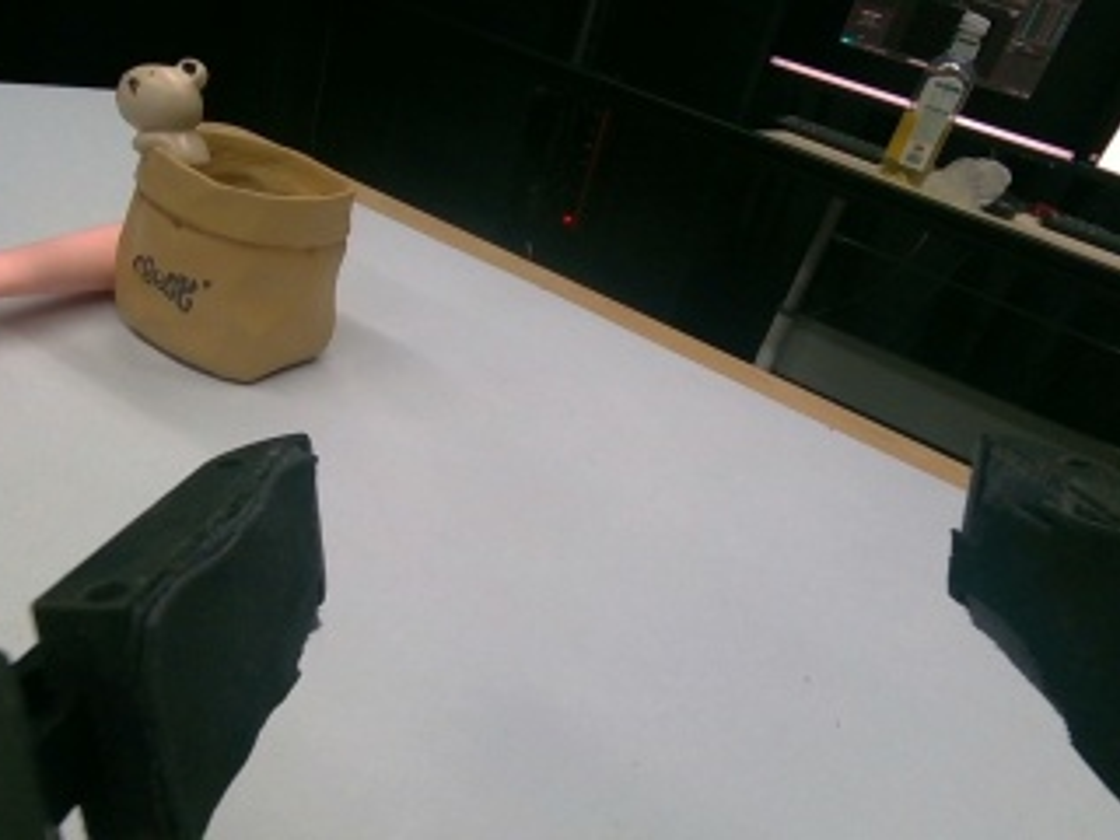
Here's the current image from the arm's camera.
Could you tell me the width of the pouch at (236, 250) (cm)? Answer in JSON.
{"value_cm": 7.8}
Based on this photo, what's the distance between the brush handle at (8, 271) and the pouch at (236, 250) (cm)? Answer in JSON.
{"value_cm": 8.6}
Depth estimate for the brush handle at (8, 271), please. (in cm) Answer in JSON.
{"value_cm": 27.3}
